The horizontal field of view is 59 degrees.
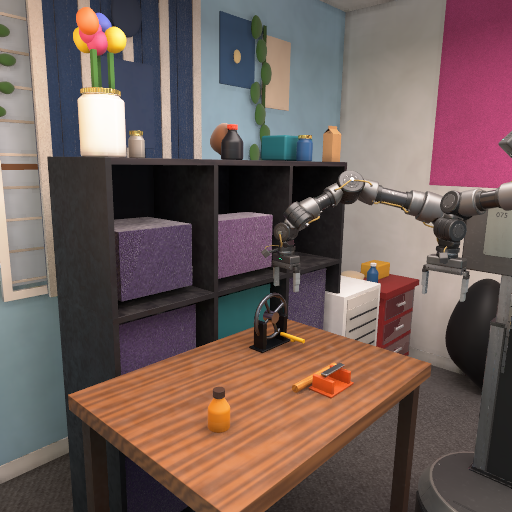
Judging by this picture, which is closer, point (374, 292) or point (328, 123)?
point (374, 292)

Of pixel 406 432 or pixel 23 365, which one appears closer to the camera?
pixel 406 432

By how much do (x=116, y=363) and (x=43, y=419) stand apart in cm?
104.3

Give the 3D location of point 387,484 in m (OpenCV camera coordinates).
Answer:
(0.626, 1.088, 2.169)

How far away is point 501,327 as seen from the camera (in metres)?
1.741

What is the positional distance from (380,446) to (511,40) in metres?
2.560

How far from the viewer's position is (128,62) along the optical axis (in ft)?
7.059

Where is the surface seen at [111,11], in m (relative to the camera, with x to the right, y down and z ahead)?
(-0.649, -1.097, 2.044)

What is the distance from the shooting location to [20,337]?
2.097 m

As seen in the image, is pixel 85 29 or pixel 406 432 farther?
pixel 406 432

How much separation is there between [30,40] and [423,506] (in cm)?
242.4

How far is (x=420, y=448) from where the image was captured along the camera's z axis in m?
2.449

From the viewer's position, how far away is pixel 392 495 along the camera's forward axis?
1.726 m

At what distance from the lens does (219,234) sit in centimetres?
183.8

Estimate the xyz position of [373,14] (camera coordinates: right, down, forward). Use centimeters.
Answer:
(87.9, -180.8, 341.0)

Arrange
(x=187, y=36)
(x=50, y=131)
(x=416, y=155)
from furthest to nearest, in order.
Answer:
1. (x=416, y=155)
2. (x=187, y=36)
3. (x=50, y=131)

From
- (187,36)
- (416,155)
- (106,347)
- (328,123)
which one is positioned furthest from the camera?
(328,123)

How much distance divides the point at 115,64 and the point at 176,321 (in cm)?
124.2

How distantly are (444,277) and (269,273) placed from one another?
5.883 feet

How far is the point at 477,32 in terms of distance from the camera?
2.945 metres

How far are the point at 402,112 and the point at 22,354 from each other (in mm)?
2923

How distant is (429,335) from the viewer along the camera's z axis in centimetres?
345.8

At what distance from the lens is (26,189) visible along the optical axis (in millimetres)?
2009
